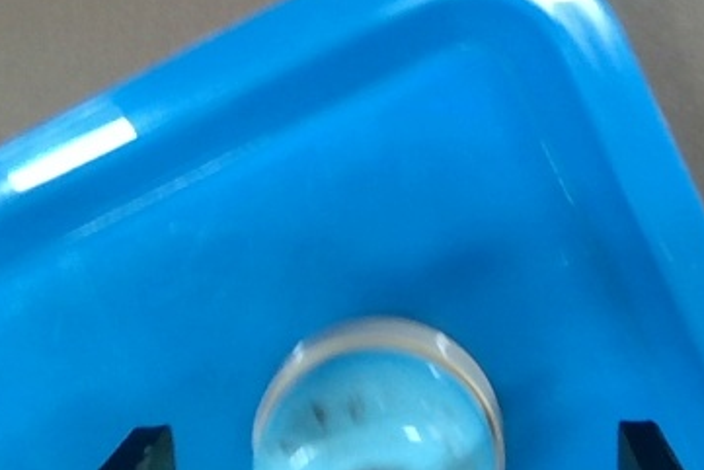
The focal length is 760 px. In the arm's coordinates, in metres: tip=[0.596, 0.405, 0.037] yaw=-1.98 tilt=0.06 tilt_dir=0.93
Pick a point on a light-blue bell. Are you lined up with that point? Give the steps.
Light-blue bell: pixel (379, 453)
Spot straight below the gripper: (397, 426)
Gap right in the image: about -0.004 m
Gap up in the image: about -0.005 m
Image right, in the arm's axes = (cos(yaw), sin(yaw)) = (cos(-1.98), sin(-1.98)) = (-0.398, -0.917)
Image up, in the arm's axes = (-sin(yaw), cos(yaw)) = (0.917, -0.398)
Move = gap right * image right + gap up * image up = -0.004 * (-0.398, -0.917) + (-0.005) * (0.917, -0.398) = (-0.003, 0.006) m
Target = tip + move = (0.596, 0.405) + (-0.003, 0.006) = (0.593, 0.411) m
Length of the move = sqrt((-0.003)^2 + 0.006^2) = 0.007 m
Lined up (within 0.02 m)? 0.007 < 0.02, so yes
